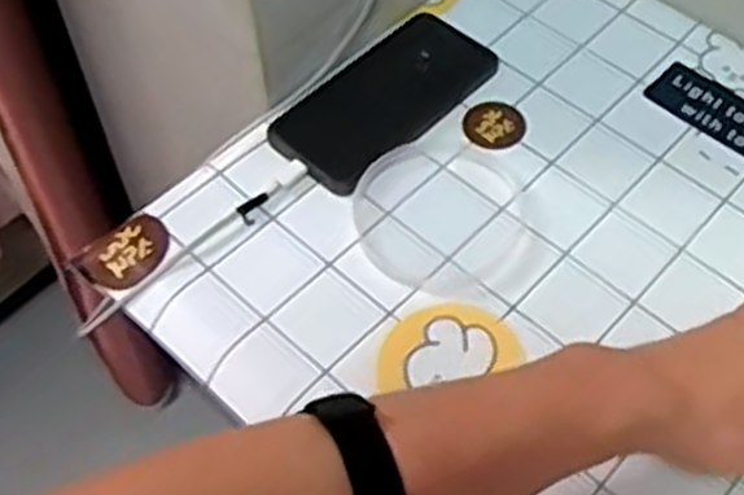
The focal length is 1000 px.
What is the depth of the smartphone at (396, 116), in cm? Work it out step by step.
Opposite edges: (307, 174), (473, 39)
True size across the view ≈ 13.8 cm
Size in pixels = sqrt((473 - 307)^2 + (174 - 39)^2) = 214 px
Depth = focal length * true size / size in pixels = 1000 * 13.8 / 214 = 64.5 cm
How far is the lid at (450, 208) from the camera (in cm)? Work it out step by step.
Opposite edges: (352, 219), (525, 219)
True size across the view ≈ 10.3 cm
Size in pixels = 525 - 352 = 173 px
Depth = focal length * true size / size in pixels = 1000 * 10.3 / 173 = 59.5 cm
